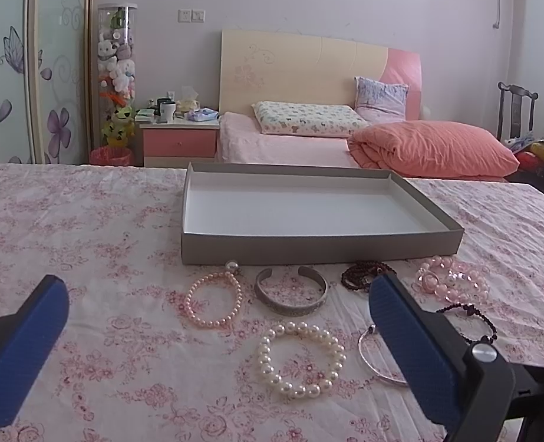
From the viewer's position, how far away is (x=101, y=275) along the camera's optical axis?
30.9cm

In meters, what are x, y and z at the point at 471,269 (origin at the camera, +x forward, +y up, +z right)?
(0.385, -0.063, 0.240)

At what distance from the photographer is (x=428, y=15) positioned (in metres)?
2.288

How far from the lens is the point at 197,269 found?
344 mm

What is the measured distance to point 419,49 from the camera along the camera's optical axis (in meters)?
2.397

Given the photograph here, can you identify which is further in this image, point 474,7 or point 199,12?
point 474,7

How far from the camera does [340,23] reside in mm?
2215

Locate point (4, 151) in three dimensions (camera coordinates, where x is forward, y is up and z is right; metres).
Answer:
(1.127, 0.252, -1.049)

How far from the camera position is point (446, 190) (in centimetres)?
61.7

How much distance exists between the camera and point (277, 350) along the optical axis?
264 mm

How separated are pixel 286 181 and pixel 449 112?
2.732 m

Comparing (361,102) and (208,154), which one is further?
(361,102)

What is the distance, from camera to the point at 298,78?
2.263 m

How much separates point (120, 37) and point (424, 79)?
2221 mm

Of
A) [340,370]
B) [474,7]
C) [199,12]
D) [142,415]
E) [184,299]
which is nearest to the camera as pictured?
[142,415]

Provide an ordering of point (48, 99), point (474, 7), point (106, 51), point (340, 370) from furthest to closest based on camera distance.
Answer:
1. point (474, 7)
2. point (106, 51)
3. point (48, 99)
4. point (340, 370)

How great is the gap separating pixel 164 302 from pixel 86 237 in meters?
0.138

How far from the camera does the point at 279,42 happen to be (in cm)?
214.6

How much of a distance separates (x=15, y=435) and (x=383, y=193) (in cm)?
55.7

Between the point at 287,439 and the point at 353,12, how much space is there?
260.7 cm

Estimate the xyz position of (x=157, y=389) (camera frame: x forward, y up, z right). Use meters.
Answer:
(0.215, -0.115, -0.072)

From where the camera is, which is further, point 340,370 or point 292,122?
point 292,122

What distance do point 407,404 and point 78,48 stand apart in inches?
91.89
